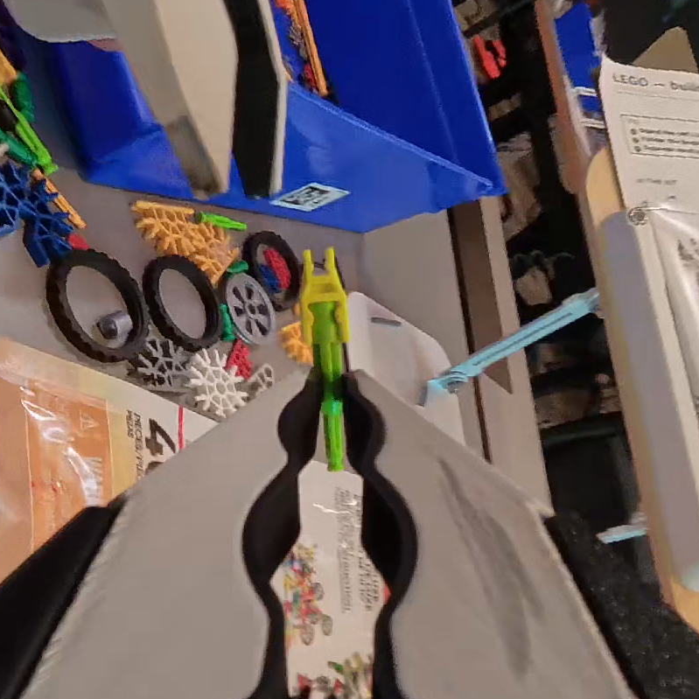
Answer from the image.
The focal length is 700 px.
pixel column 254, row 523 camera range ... 9.2 cm
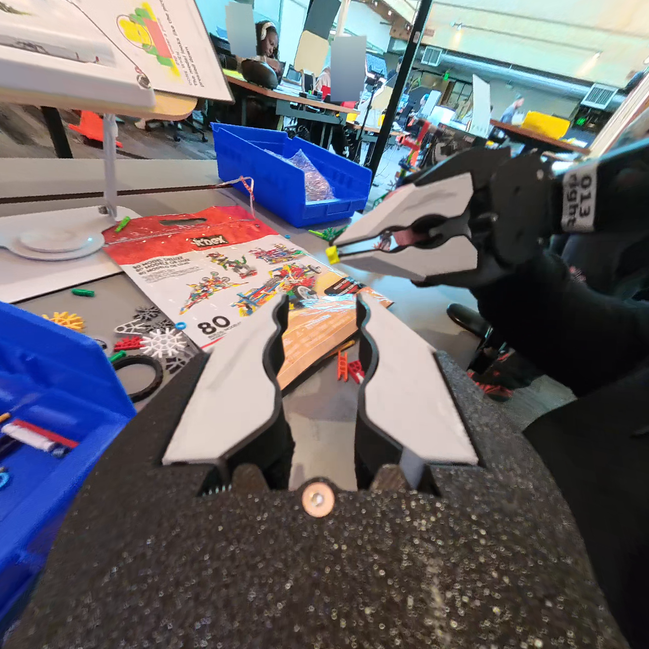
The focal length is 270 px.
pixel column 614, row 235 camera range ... 82.8 cm
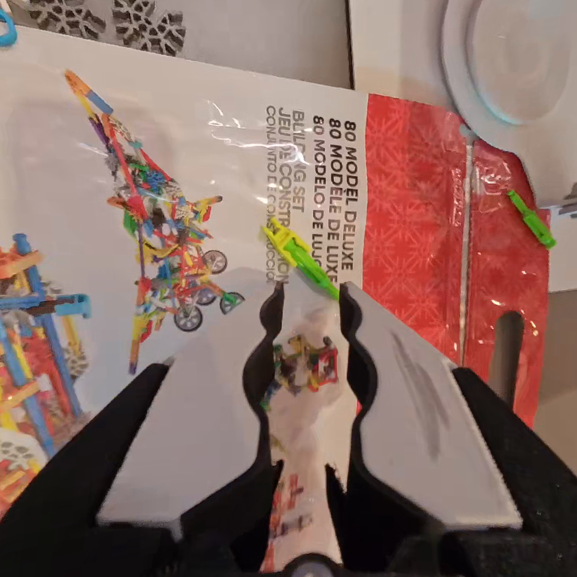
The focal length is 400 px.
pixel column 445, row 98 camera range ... 18.8 cm
